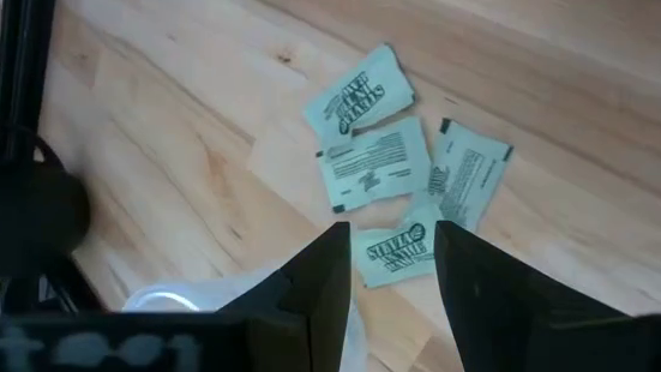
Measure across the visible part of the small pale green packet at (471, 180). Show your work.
Physical span ≈ 2.9 cm
Edge pixels: (434, 164), (494, 190)
Apparent span = √((494 - 434)² + (190 - 164)²) = 65 px
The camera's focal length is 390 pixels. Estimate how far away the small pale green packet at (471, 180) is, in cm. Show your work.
Distance = focal length × physical span / apparent span = 390 × 2.9 / 65 = 17.4 cm
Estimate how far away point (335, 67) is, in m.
0.208
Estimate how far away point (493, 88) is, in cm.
16.5
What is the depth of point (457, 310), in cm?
8.8
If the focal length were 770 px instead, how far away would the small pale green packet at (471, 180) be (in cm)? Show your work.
Distance = focal length × physical span / apparent span = 770 × 2.9 / 65 = 34.4 cm
